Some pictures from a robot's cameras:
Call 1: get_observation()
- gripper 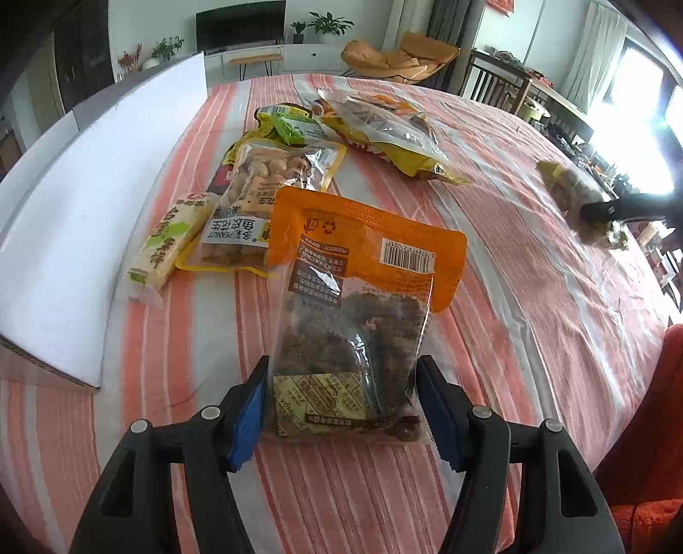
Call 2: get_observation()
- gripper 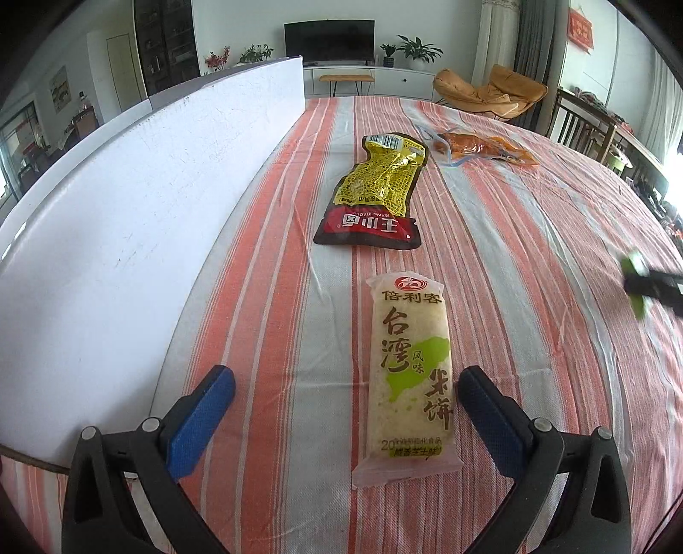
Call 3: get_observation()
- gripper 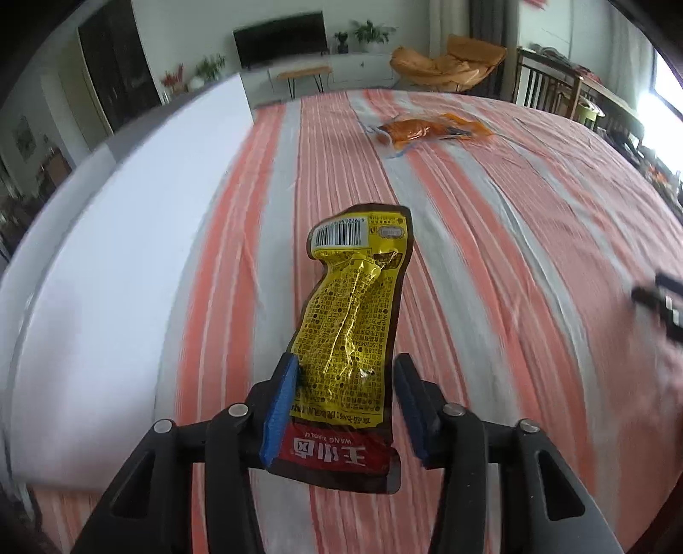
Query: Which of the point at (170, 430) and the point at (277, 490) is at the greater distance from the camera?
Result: point at (277, 490)
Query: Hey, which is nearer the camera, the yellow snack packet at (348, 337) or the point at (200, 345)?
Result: yellow snack packet at (348, 337)
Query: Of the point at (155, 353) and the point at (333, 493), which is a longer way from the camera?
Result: point at (155, 353)
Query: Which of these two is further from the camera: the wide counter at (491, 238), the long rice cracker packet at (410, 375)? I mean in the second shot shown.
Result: wide counter
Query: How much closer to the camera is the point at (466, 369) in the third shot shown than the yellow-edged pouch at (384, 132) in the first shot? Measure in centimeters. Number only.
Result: 8.4
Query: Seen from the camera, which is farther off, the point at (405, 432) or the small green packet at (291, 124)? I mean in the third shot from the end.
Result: small green packet at (291, 124)
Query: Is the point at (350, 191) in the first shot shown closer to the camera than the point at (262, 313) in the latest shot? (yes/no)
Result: no
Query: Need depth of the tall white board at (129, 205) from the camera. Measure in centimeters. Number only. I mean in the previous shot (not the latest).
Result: 8.0
